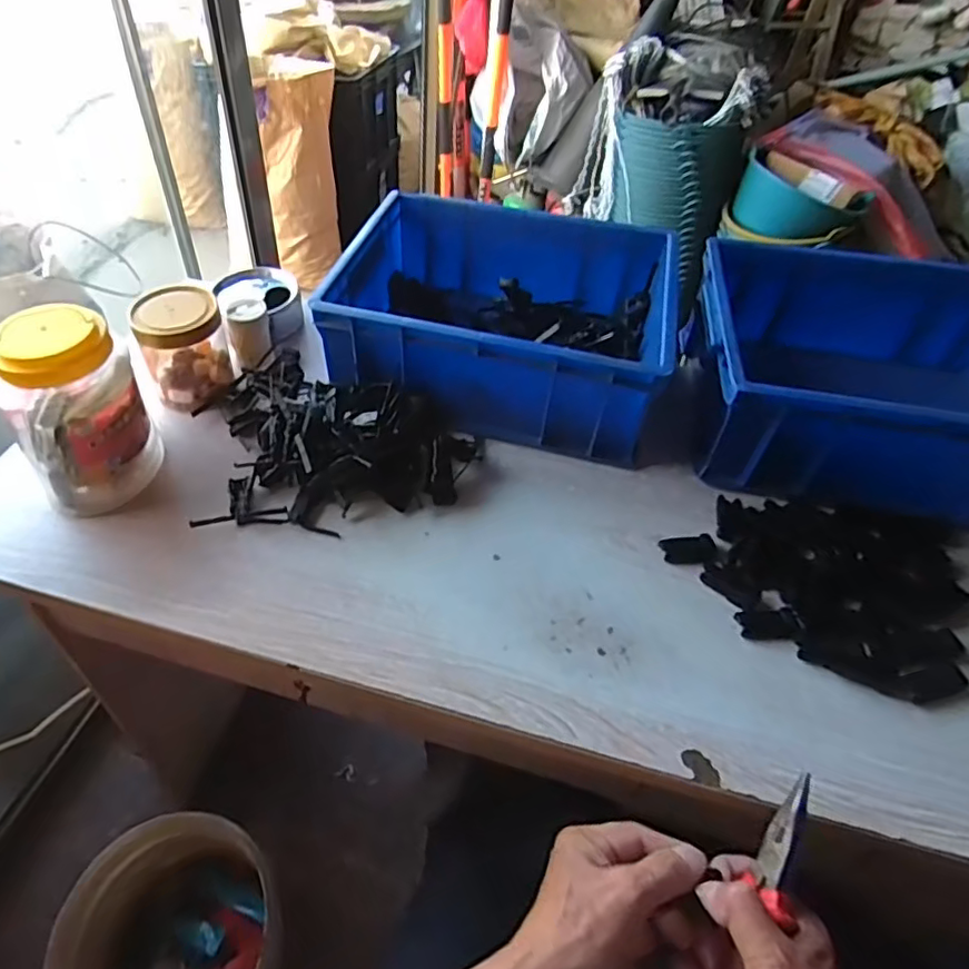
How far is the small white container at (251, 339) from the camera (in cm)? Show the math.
Edge pixels: (241, 298), (257, 368)
Actual size ≈ 8.0 cm
Apparent size = √((257 - 241)² + (368 - 298)²) = 72 px
Focal length ≈ 640 px
Depth = focal length · actual size / apparent size = 640 · 8.0 / 72 = 71.1 cm
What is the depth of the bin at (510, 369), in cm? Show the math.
Edge pixels: (309, 299), (674, 376)
Actual size ≈ 40.9 cm
Apparent size = √((674 - 309)² + (376 - 299)²) = 373 px
Depth = focal length · actual size / apparent size = 640 · 40.9 / 373 = 70.2 cm
